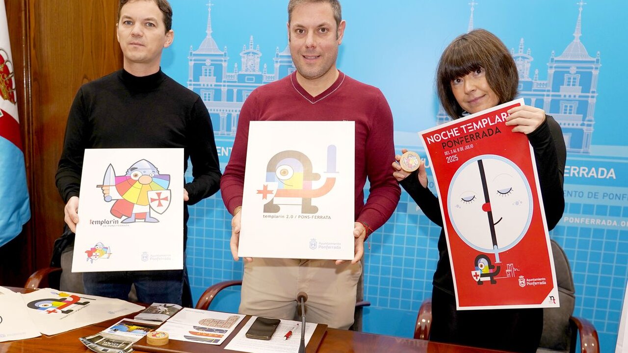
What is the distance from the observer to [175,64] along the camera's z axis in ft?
9.51

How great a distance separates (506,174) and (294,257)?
0.74m

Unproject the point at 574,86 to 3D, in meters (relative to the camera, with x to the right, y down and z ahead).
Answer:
(1.48, -0.51, 2.44)

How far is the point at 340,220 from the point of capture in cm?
139

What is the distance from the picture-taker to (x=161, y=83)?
6.39ft

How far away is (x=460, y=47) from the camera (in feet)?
5.16

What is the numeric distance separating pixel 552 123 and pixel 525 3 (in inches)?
52.2

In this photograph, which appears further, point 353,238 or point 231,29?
point 231,29

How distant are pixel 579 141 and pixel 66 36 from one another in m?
3.26

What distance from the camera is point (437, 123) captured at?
8.72 feet

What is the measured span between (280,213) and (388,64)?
5.24ft

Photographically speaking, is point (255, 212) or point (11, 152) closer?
point (255, 212)

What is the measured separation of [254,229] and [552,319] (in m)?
1.42

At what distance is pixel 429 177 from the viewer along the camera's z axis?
2.65 meters

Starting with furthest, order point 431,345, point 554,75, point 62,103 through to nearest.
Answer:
point 62,103 > point 554,75 > point 431,345

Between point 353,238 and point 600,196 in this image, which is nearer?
point 353,238

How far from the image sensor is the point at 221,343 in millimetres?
1300

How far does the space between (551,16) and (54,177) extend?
3.30 meters

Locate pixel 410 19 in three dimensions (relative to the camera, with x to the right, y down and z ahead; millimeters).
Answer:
(583, -950, 2600)

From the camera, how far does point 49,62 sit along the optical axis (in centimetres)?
288

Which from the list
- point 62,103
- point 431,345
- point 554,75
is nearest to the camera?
point 431,345

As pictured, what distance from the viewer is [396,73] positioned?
2664mm

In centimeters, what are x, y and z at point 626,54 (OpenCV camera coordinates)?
(172, -67, 236)
